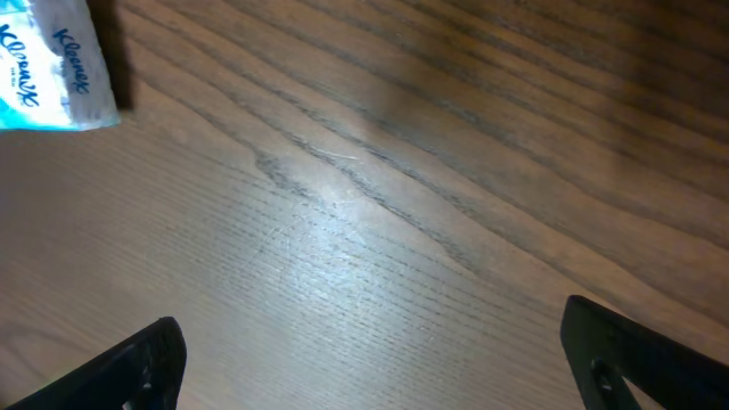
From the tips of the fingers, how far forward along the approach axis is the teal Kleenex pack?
About 7.5 centimetres
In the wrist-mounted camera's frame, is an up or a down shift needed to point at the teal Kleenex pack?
Up
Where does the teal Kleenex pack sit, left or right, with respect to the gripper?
Left
